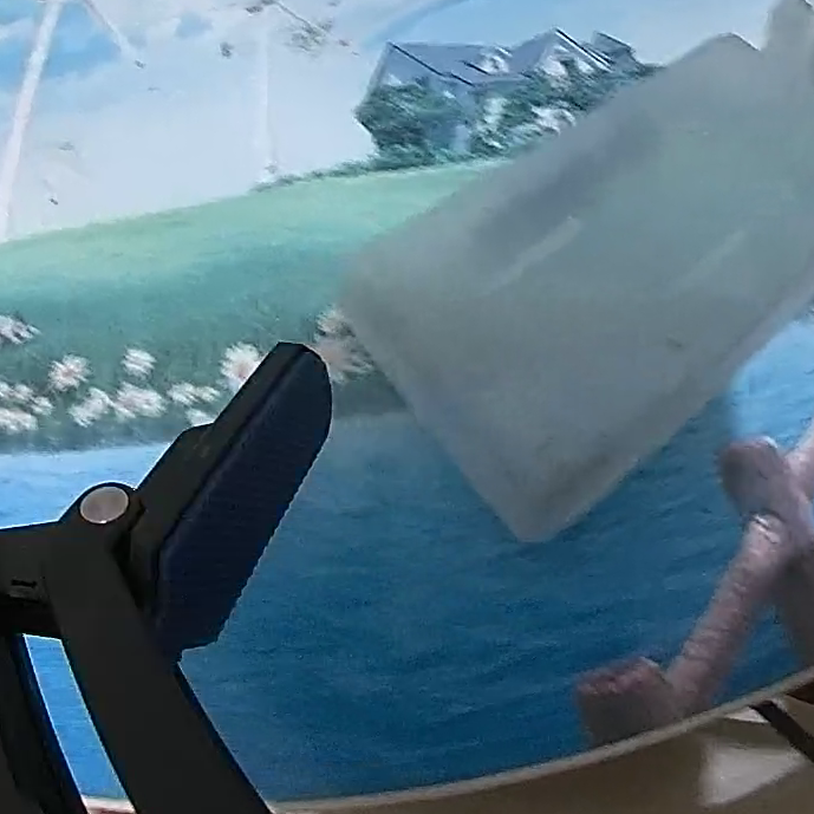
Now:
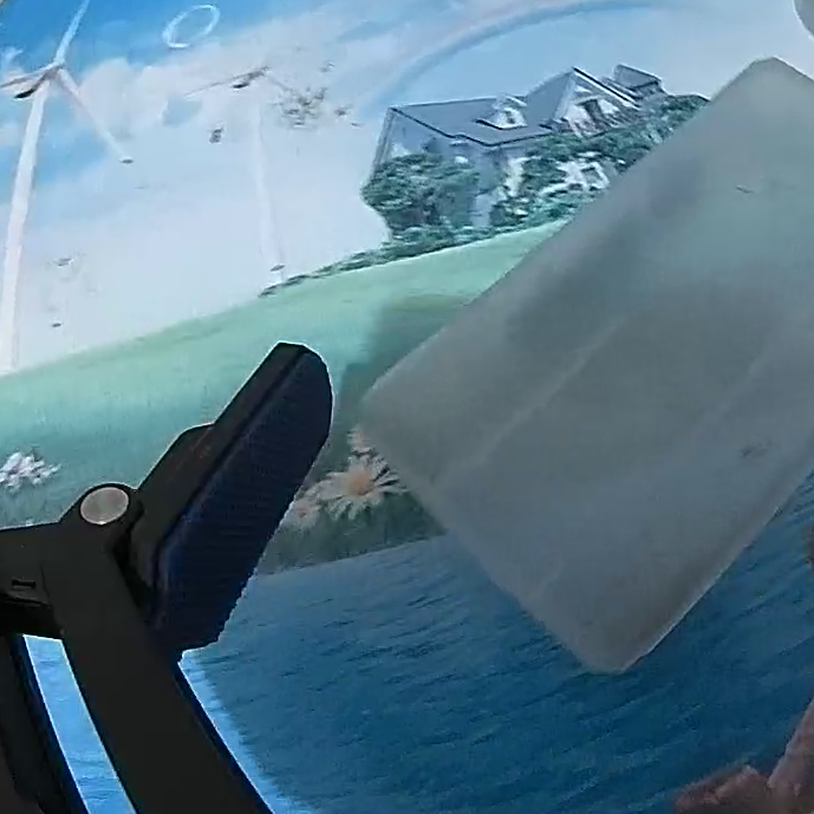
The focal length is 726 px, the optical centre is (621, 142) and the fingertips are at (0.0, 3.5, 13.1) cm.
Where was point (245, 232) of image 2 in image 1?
[241, 135]
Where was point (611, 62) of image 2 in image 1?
[590, 28]
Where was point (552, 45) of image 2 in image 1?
[539, 7]
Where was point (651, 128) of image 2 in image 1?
[618, 87]
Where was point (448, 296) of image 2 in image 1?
[423, 204]
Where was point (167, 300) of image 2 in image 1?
[163, 188]
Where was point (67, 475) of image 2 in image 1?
[46, 336]
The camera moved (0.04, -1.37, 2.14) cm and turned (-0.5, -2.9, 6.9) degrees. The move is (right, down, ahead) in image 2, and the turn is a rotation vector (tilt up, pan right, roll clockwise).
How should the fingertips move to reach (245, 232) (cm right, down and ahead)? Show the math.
Match in image 1: (241, 135)
Lens distortion: too large to triangulate
Estimated depth ≈ 16.0 cm
Right of the camera ≈ -9.2 cm
Down from the camera ≈ 2.2 cm
Offset = (right, down, depth) − fingertips = (-9.2, 2.2, 16.0) − (0.0, 3.5, 13.1) = (-9.2, -1.3, 2.9) cm
Between the fingers? no
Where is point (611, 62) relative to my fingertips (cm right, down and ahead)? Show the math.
Match in image 1: (590, 28)
Lens distortion: small
Corrected for the turn = (590, 28) rotated by (0.5, 2.9, -6.9) degrees = (613, 24)
Parallax in y = 24 − 62 = -38 px
Pixels from centre = 24 − 142 = -118 px
Depth = (focal length × move down − pixels from centre × move ahead) ÷ parallax = (726 × (-1.37) − (-118) × 2.14) ÷ (-38) = (-994.62 − (-252.52)) ÷ (-38) = -742.1 ÷ (-38) = 19.5 cm
Right of the camera = (x − centre x) × depth ÷ focal length = (611 − 621) × 19.5 ÷ 726 = -0.3 cm
Down from the camera = (y − centre y) × depth ÷ focal length = (62 − 142) × 19.5 ÷ 726 = -2.1 cm
Offset = (right, down, depth) − fingertips = (-0.3, -2.1, 19.5) − (0.0, 3.5, 13.1) = (-0.3, -5.6, 6.4) cm
Between the fingers? no
